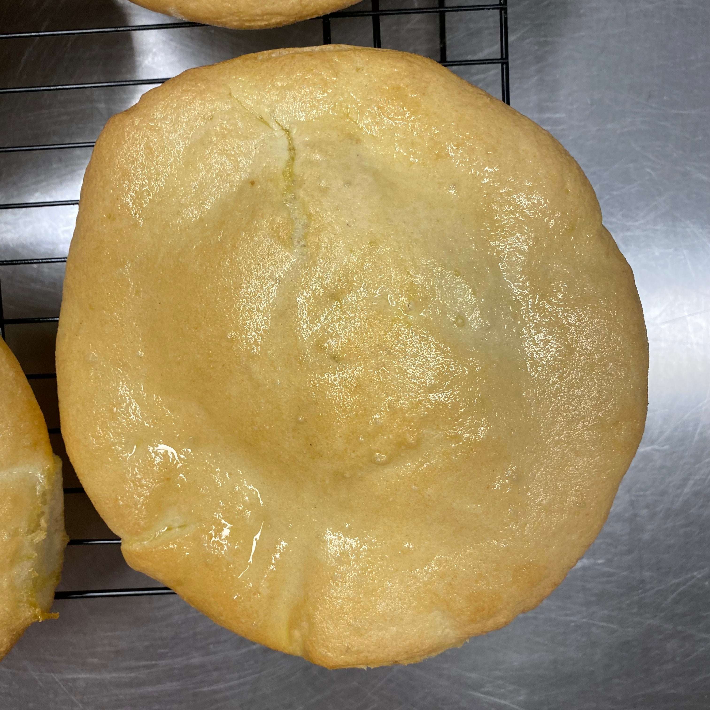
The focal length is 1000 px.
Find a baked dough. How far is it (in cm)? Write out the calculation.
Position in the image: (347, 353)
Opposite edges: (194, 71), (496, 625)
Size in the image = √((496 − 194)² + (625 − 71)²) = 631 px
True size ≈ 18.0 cm
Distance = focal length × true size / size in the image = 1000 × 18.0 / 631 = 28.5 cm
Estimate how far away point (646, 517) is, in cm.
38.2
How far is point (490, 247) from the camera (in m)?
0.281
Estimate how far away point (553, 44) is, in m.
0.363
